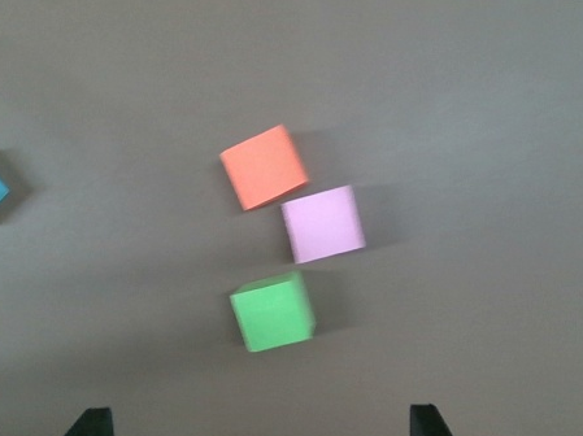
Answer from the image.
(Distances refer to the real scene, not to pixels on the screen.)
* **the spot at x=251, y=290 / the spot at x=579, y=135 distance:** 13.7 inches
* **the spot at x=481, y=84 depth (from camera):** 19.2 inches
* **the spot at x=475, y=114 to the spot at x=386, y=20 dist:** 5.1 inches
* **sensor-to-spot at x=579, y=135 distance:** 18.9 inches
* **viewer distance to the spot at x=11, y=129:** 21.9 inches
* **Distance (the spot at x=210, y=79, the spot at x=481, y=84):** 10.7 inches
* **measured depth of the spot at x=251, y=290:** 18.7 inches
* **the spot at x=386, y=20 observed depth:** 19.6 inches
